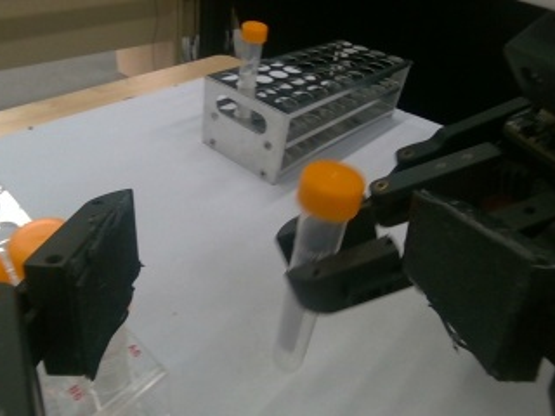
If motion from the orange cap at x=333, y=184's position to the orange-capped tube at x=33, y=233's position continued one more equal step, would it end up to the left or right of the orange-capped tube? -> left
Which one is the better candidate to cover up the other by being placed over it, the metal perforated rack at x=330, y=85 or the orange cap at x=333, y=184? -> the metal perforated rack
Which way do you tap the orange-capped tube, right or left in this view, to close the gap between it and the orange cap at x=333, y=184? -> right
